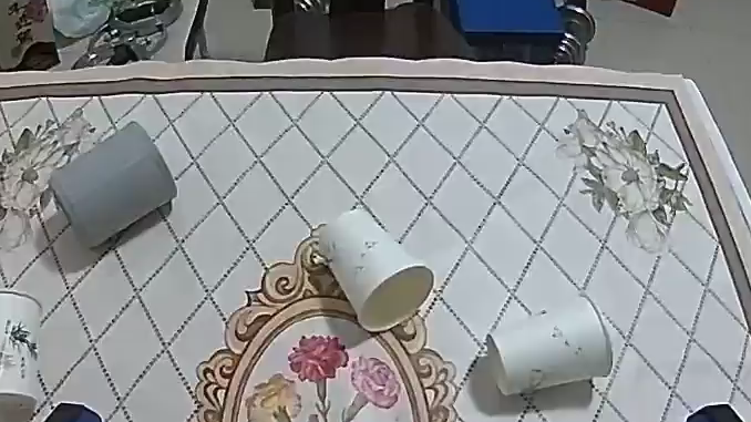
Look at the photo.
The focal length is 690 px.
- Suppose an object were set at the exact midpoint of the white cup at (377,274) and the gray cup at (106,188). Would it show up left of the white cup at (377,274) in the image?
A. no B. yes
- B.
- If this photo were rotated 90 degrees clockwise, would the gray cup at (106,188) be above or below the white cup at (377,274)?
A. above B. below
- A.
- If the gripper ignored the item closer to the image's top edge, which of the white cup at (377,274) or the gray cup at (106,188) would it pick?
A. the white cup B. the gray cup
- A.
